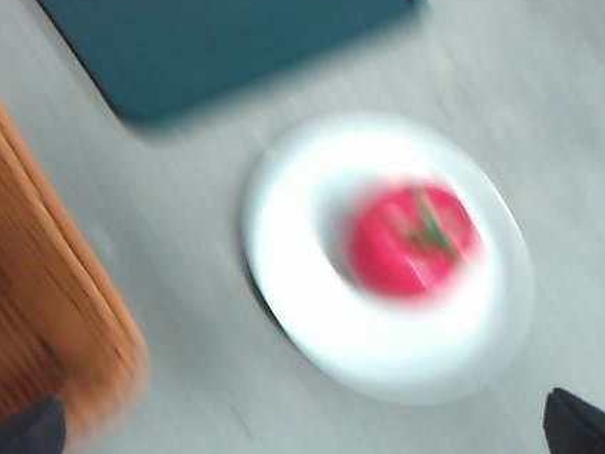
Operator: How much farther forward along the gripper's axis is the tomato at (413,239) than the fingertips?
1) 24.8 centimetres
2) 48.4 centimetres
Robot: 1
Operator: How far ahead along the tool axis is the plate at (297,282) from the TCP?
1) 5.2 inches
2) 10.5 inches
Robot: 2
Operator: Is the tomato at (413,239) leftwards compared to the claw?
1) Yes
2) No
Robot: 2
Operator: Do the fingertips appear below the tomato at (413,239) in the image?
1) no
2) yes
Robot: 2
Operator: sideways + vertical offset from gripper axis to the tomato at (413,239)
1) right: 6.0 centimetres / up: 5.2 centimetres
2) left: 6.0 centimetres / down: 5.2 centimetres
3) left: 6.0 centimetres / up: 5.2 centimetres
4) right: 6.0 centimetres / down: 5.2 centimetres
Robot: 4
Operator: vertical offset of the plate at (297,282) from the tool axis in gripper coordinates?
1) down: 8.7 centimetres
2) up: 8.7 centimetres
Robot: 1
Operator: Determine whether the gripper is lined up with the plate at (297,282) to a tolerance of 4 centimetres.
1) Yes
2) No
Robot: 2
